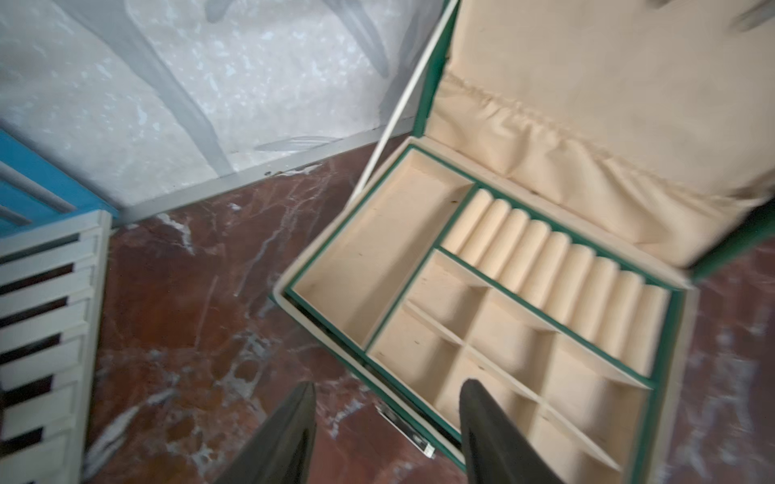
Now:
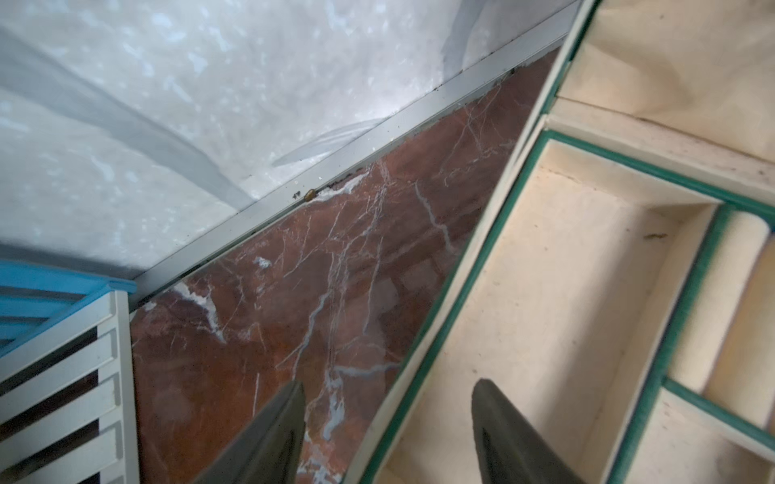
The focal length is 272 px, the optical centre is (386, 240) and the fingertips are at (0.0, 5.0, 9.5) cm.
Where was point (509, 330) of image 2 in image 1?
[381, 236]
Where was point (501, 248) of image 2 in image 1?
[385, 199]
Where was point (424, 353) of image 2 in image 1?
[333, 229]
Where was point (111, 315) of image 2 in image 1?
[98, 225]
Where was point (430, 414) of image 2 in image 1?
[332, 268]
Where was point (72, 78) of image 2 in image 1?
[155, 57]
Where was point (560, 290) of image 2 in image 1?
[410, 221]
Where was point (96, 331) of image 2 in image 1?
[78, 236]
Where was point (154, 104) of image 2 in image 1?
[194, 85]
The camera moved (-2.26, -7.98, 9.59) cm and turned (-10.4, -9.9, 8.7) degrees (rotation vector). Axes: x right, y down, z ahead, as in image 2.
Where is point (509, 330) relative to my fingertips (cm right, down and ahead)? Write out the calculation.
Match in image 1: (381, 236)
Lens distortion: small
Without the rotation = (381, 236) rotated by (10.4, 9.9, -8.7) degrees = (424, 183)
Shift in y = 183 − 330 = -147 px
Pixels from centre = 183 − 240 = -57 px
Depth = (focal length × move down − pixels from centre × move ahead) / shift = (272 × (-7.98) − (-57) × 9.59) / (-147) = (-2170.56 − (-546.63)) / (-147) = -1623.93 / (-147) = 11.0 cm
Right of the camera ≈ 5.0 cm
Down from the camera ≈ 3.4 cm
Offset = (right, down, depth) − fingertips = (5.0, 3.4, 11.0) − (0.0, 5.0, 9.5) = (5.0, -1.6, 1.5) cm
Between the fingers? no
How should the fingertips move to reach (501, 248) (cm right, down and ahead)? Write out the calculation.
Match in image 1: (385, 199)
Lens distortion: small
Without the rotation = (385, 199) rotated by (10.4, 9.9, -8.7) degrees = (423, 143)
Shift in y = 143 − 248 = -105 px
Pixels from centre = 143 − 240 = -97 px
Depth = (focal length × move down − pixels from centre × move ahead) / shift = (272 × (-7.98) − (-97) × 9.59) / (-105) = (-2170.56 − (-930.23)) / (-105) = -1240.33 / (-105) = 11.8 cm
Right of the camera = (x − centre x) × depth / focal length = (501 − 386) × 11.8 / 272 = 5.0 cm
Down from the camera = (y − centre y) × depth / focal length = (248 − 240) × 11.8 / 272 = 0.3 cm
Offset = (right, down, depth) − fingertips = (5.0, 0.3, 11.8) − (0.0, 5.0, 9.5) = (5.0, -4.7, 2.3) cm
Between the fingers? no
